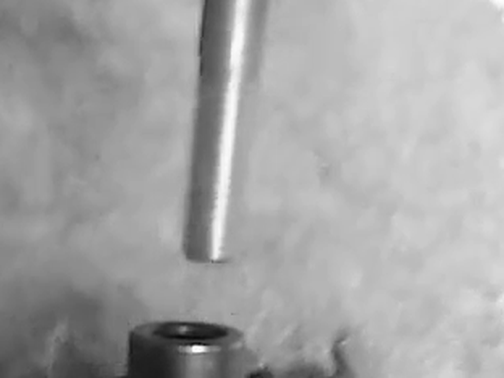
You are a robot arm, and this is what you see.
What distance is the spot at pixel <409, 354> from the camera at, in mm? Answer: 242 mm
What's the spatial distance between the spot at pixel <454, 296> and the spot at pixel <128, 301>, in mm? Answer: 133 mm
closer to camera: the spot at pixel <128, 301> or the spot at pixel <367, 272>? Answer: the spot at pixel <128, 301>
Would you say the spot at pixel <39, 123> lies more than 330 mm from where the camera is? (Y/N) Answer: N
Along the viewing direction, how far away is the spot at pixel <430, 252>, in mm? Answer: 283 mm
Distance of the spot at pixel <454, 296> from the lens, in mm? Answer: 273 mm
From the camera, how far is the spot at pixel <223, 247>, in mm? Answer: 110 mm
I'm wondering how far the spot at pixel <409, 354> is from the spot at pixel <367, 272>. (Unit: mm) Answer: 33 mm
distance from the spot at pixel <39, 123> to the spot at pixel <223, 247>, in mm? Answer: 134 mm
